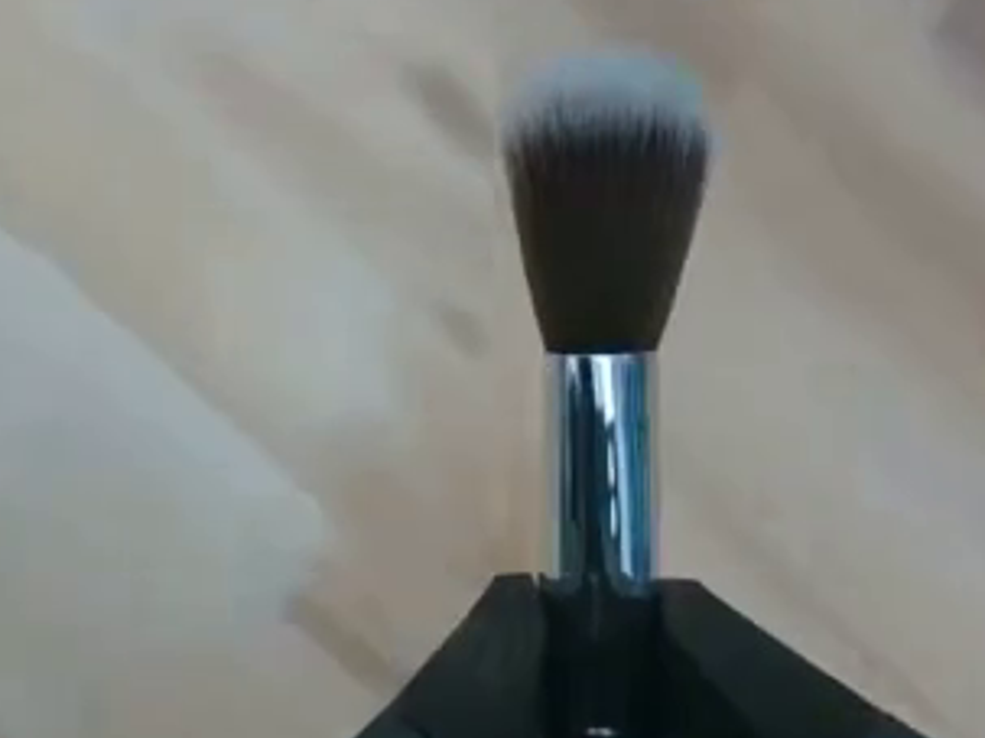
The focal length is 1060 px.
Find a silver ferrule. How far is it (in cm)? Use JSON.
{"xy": [599, 385], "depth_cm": 9.6}
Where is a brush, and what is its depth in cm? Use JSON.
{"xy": [606, 134], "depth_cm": 9.3}
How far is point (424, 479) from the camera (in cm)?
20.9
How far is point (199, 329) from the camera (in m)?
0.205
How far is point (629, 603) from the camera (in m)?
0.096
